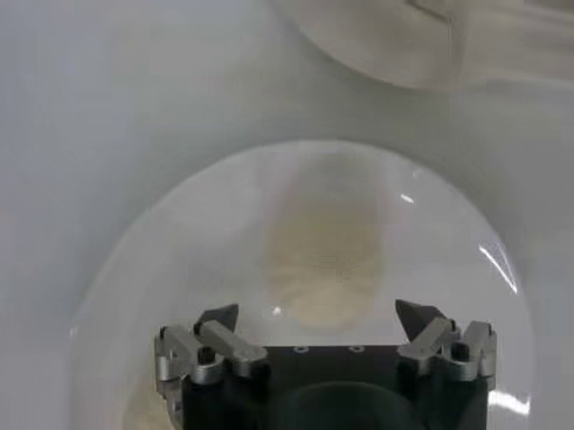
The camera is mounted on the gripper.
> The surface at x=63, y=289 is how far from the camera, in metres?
The surface at x=63, y=289 sits about 0.244 m away.
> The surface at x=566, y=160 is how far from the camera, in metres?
The surface at x=566, y=160 sits about 0.302 m away.
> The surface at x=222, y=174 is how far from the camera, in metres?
The surface at x=222, y=174 sits about 0.239 m away.
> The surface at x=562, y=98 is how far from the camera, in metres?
The surface at x=562, y=98 sits about 0.302 m away.
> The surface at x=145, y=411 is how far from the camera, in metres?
The surface at x=145, y=411 sits about 0.240 m away.
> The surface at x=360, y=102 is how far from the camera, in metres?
The surface at x=360, y=102 sits about 0.276 m away.
